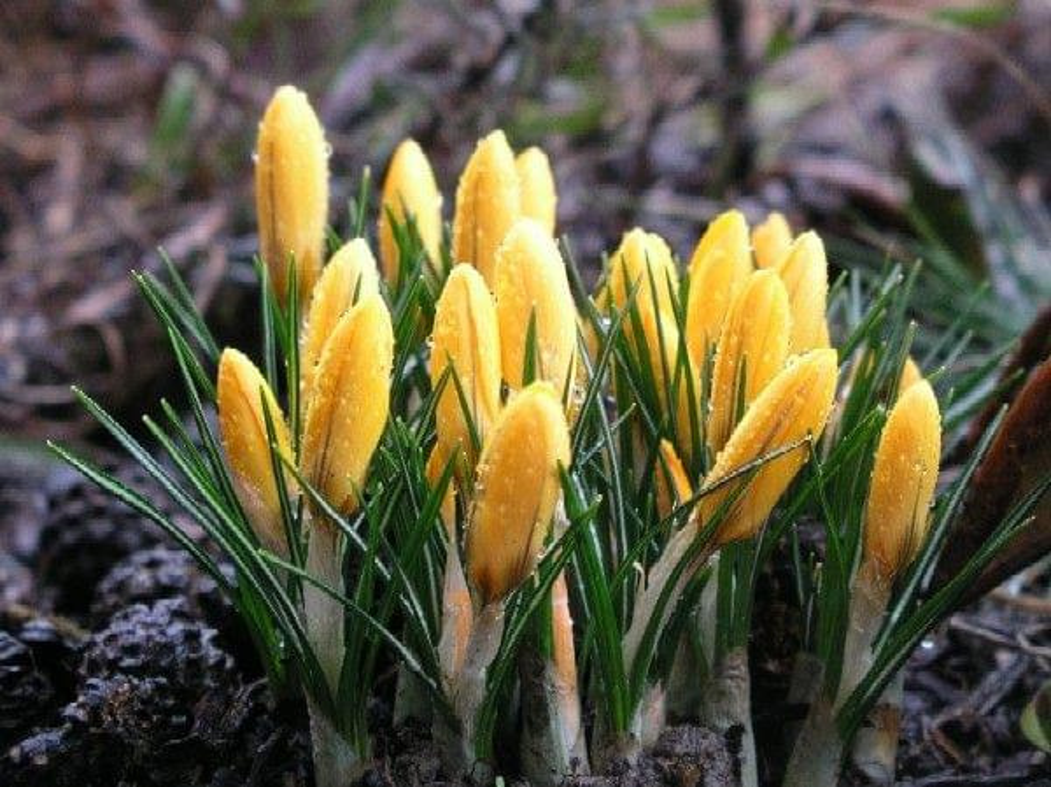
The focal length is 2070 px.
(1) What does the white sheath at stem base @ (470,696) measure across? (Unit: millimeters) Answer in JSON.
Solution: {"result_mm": 6}
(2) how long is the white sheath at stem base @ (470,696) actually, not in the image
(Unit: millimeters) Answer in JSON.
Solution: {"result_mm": 29}
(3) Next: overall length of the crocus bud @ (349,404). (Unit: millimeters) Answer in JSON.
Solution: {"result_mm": 34}
